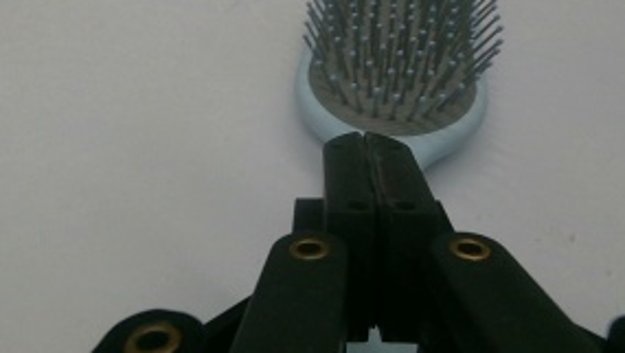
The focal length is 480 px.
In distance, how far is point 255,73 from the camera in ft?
0.662

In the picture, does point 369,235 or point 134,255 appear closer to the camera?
point 369,235

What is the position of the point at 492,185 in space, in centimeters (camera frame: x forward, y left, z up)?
(16.8, -6.4, -0.3)

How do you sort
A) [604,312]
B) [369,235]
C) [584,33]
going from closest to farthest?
[369,235] < [604,312] < [584,33]

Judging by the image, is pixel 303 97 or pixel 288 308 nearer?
pixel 288 308

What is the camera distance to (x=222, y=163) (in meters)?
0.175

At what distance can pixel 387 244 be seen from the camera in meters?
0.079

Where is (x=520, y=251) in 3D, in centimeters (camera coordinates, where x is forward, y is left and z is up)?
(15.3, -6.7, -2.4)

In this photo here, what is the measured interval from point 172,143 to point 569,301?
0.474 feet

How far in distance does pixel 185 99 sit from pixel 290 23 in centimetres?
6.5

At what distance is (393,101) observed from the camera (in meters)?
0.157

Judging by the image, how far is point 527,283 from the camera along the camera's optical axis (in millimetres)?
65

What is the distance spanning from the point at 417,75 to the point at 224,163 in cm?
7.5

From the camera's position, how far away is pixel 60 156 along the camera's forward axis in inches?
6.94

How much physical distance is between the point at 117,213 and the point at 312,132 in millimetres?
75

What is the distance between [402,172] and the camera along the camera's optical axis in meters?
0.093

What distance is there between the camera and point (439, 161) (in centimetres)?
17.5

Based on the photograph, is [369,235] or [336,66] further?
[336,66]

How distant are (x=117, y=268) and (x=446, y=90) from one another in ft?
0.397

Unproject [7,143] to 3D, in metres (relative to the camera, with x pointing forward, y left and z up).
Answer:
(0.180, 0.114, 0.012)

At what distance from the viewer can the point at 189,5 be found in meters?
0.231

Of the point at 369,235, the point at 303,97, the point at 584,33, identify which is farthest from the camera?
the point at 584,33

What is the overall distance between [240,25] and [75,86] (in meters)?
0.076
